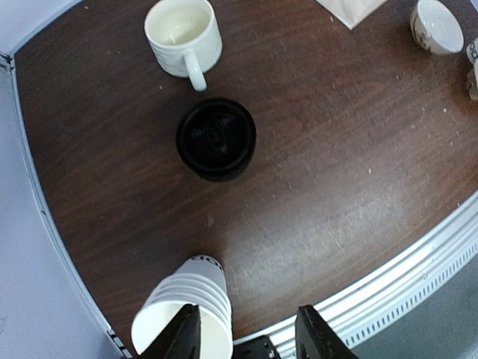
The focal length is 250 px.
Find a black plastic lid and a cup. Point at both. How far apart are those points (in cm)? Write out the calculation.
Black plastic lid: pixel (216, 134), depth ≈ 28.3 cm
Cup: pixel (181, 30), depth ≈ 33.2 cm
Gap in the image plane ≈ 19.5 cm
Depth gap = 33.2 − 28.3 = 4.9 cm
Straight-line distance = √(gap in the image plane² + depth gap²) = √(19.5² + 4.9²) = 20.1 cm
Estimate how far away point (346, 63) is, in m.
0.35
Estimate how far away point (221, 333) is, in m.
0.18
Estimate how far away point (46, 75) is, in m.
0.34
